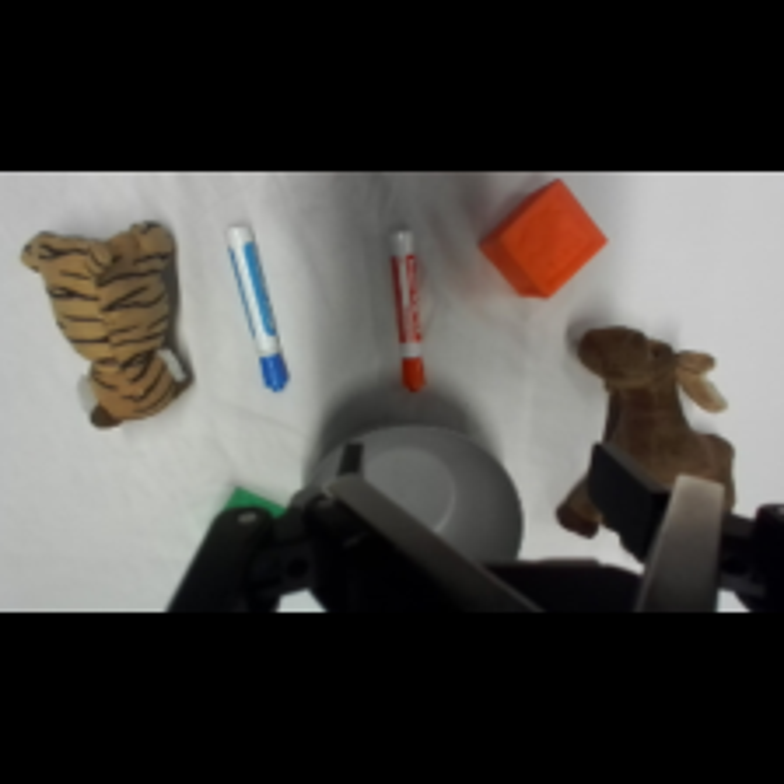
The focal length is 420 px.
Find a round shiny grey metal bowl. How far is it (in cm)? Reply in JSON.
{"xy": [421, 488], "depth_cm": 37.0}
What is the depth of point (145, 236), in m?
0.290
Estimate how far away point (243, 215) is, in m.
0.313
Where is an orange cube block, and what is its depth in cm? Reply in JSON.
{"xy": [544, 239], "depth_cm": 28.1}
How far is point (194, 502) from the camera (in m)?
0.364
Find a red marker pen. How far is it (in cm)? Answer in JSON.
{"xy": [407, 316], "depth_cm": 32.3}
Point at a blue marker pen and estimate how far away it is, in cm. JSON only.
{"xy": [257, 306], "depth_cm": 31.5}
